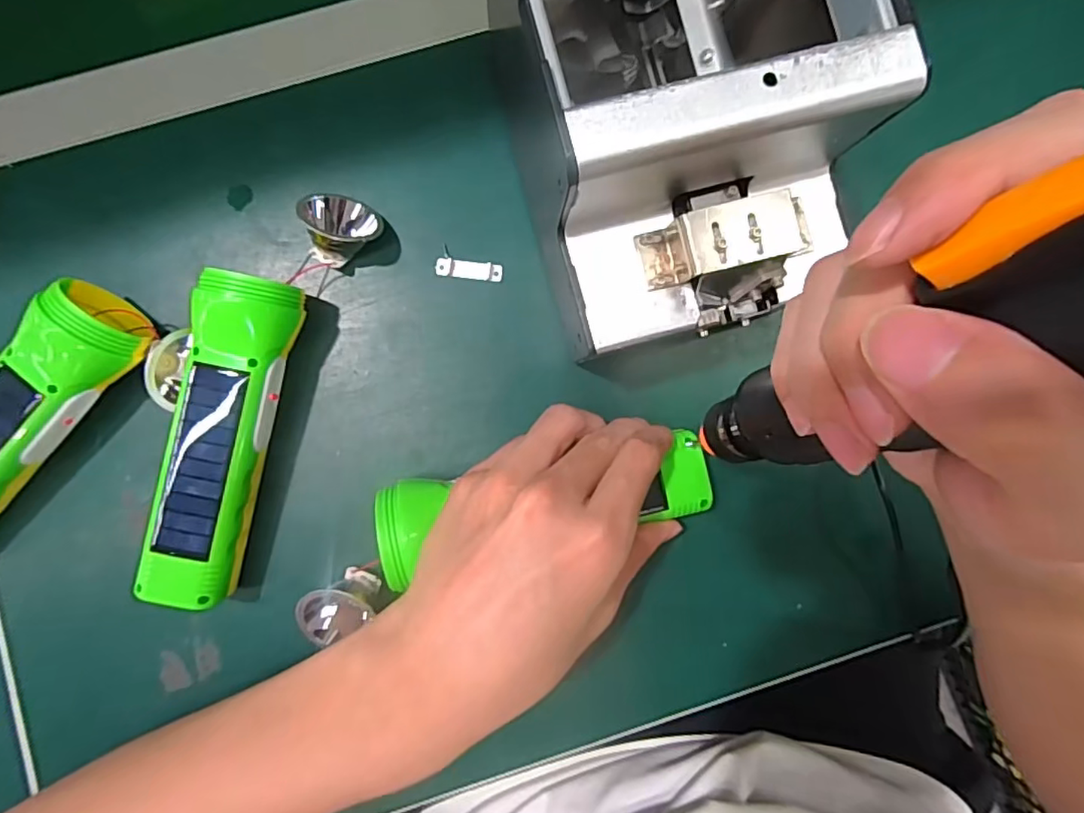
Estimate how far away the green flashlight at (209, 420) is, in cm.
30.1
